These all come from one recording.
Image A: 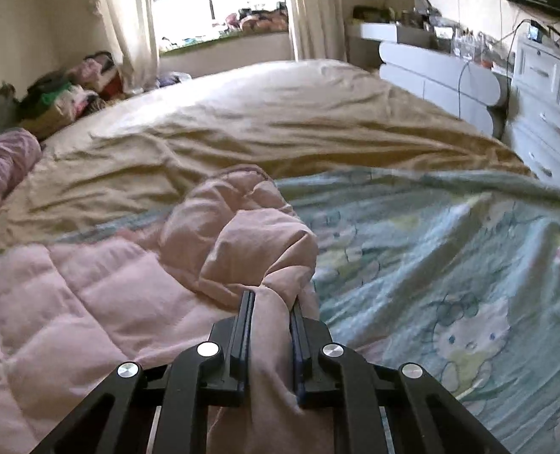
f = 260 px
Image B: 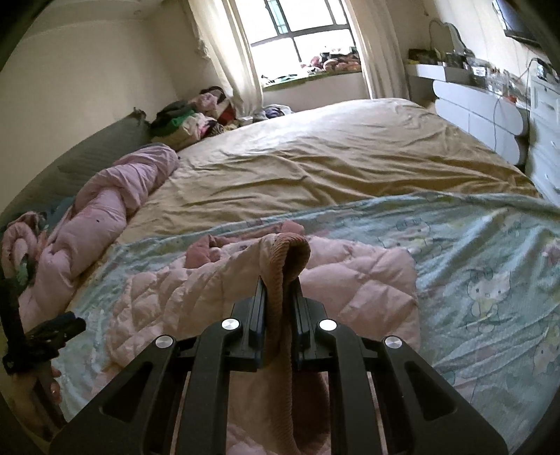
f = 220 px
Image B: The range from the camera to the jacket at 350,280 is 24.7 cm.
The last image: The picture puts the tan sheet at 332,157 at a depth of 60.7 cm.
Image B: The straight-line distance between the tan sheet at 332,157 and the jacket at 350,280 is 46.1 cm.
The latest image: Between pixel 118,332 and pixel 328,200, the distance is 49.8 cm.
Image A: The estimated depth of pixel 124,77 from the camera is 168.0 cm.
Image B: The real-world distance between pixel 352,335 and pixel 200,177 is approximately 96.5 cm.
